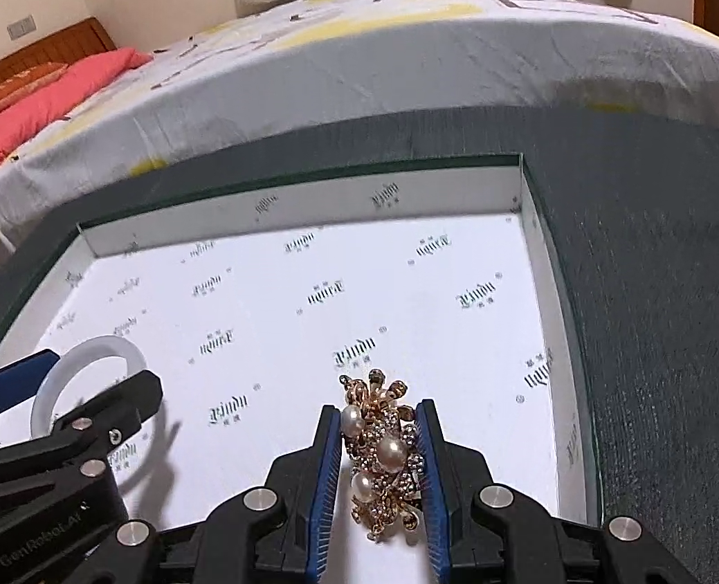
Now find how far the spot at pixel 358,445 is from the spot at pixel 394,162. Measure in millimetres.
about 149 mm
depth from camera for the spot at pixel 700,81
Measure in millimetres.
about 312 mm
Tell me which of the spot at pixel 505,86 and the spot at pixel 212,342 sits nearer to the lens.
the spot at pixel 212,342
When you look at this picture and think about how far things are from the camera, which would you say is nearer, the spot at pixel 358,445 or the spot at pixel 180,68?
the spot at pixel 358,445
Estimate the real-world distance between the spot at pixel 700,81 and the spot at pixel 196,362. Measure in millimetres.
about 542 mm
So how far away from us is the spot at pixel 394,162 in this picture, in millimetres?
about 219 mm
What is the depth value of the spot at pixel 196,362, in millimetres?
about 193 mm
